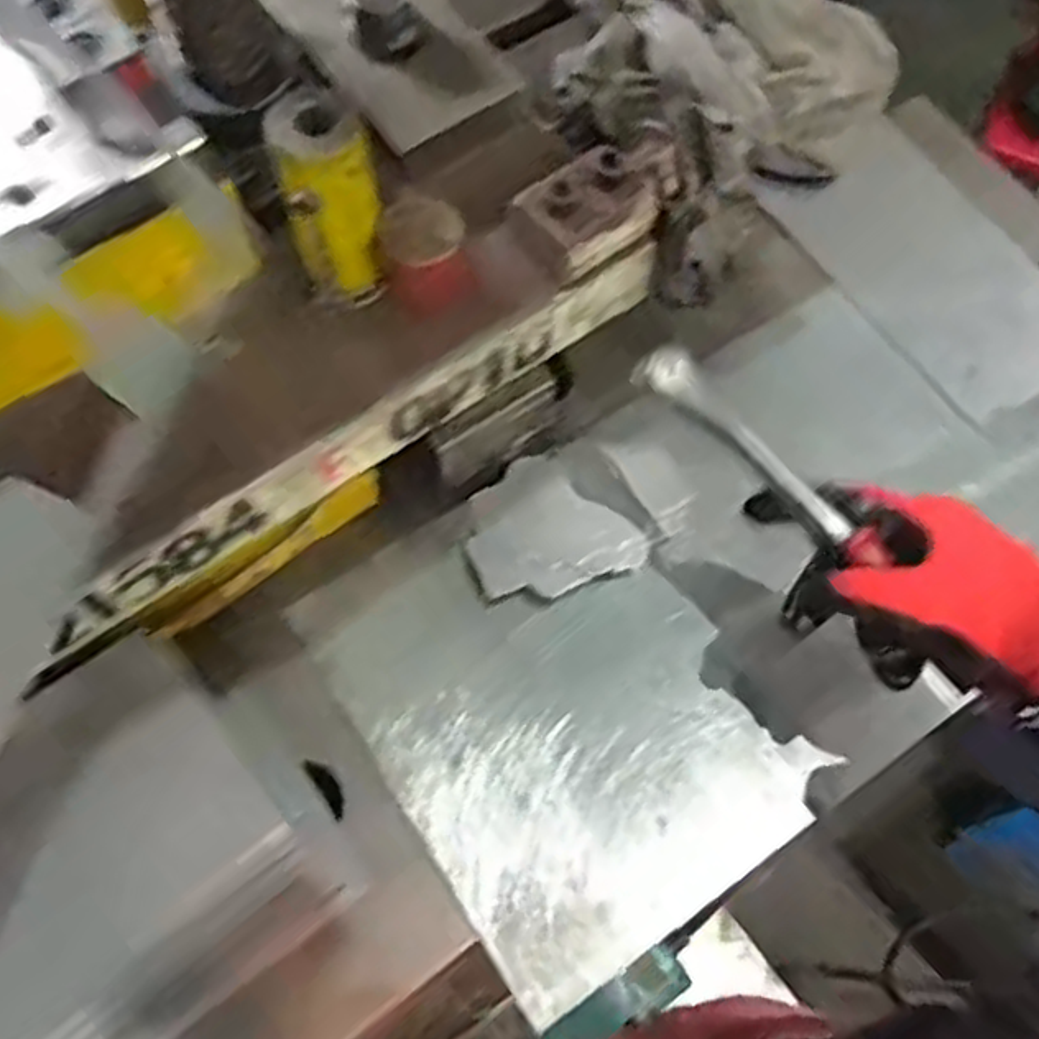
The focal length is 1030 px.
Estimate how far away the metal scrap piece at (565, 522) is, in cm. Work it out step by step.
Endpoints: (464, 556), (683, 476)
Physical span ≈ 13.3 cm
Apparent span = √((683 − 464)² + (556 − 476)²) = 233 px
Distance from the camera = focal length × physical span ÷ apparent span = 1030 × 13.3 ÷ 233 = 58.8 cm
